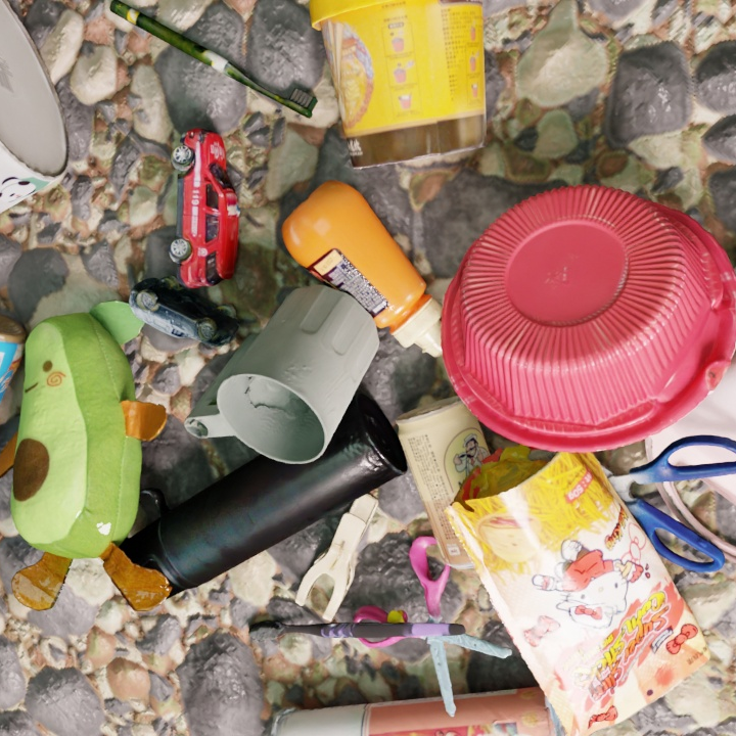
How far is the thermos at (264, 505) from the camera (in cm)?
72.7
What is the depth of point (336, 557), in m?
0.71
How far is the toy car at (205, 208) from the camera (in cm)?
71.5
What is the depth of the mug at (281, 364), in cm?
67.6
